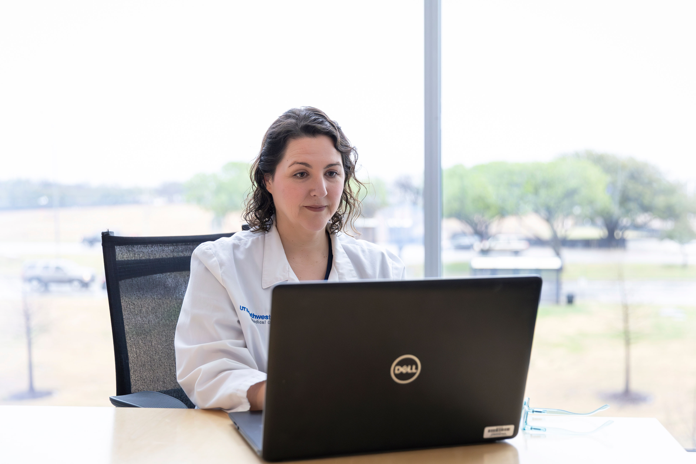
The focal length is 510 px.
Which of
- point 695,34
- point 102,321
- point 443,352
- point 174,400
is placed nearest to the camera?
point 443,352

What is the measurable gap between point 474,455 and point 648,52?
2092 mm

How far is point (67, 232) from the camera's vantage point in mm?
2568

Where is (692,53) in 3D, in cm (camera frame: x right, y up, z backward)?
(147, 76, -219)

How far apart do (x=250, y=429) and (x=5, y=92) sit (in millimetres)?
2430

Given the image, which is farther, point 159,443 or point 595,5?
point 595,5

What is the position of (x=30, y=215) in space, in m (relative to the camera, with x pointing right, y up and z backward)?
(-1.60, 0.09, -2.59)

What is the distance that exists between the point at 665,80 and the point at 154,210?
95.1 inches

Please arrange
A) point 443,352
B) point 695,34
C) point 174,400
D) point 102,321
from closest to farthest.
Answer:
point 443,352 → point 174,400 → point 695,34 → point 102,321

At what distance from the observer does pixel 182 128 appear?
2.44 meters

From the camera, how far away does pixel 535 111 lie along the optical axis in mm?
2262

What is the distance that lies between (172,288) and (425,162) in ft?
4.03

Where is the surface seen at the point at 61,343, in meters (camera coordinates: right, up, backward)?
(-1.46, -0.57, -2.61)

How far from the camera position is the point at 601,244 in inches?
90.4

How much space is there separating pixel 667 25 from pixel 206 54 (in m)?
2.05

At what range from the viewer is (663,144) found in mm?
2217

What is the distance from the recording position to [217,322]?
4.20 ft

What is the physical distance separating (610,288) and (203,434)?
6.65 ft

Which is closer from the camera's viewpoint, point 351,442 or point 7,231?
point 351,442

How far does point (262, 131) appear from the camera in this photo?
2.43 metres

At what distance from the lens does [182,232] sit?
2564mm

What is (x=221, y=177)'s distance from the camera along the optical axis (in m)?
2.50

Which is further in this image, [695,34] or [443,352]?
[695,34]
